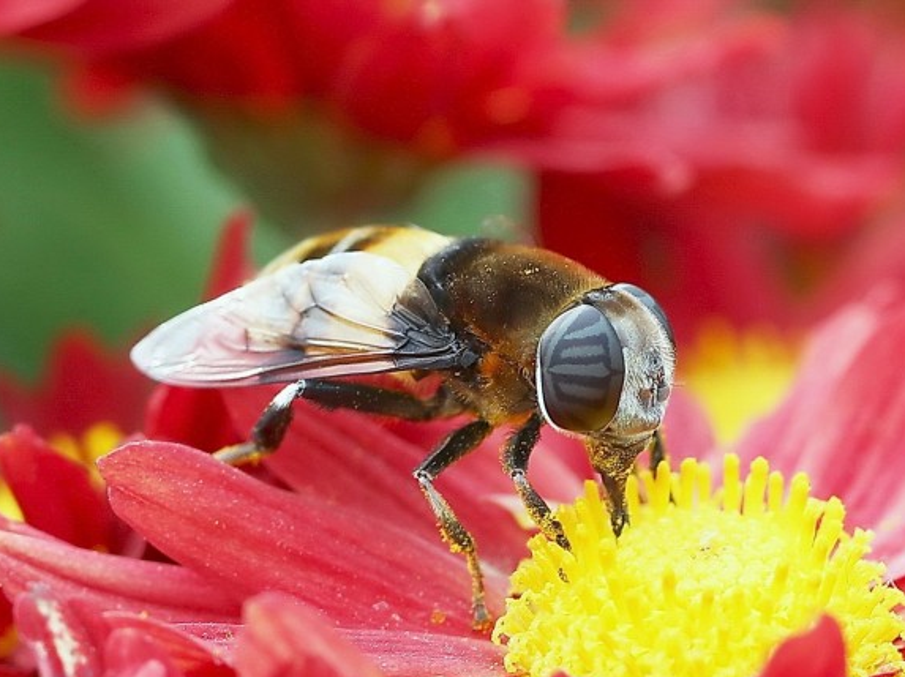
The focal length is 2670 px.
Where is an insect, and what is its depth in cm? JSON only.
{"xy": [454, 335], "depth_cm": 6.5}
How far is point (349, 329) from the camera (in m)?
0.06
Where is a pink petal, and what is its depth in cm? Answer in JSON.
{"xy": [289, 540], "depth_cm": 6.1}
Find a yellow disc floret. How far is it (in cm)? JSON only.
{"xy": [697, 595], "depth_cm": 6.2}
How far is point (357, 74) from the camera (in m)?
0.07
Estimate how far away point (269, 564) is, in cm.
6.1
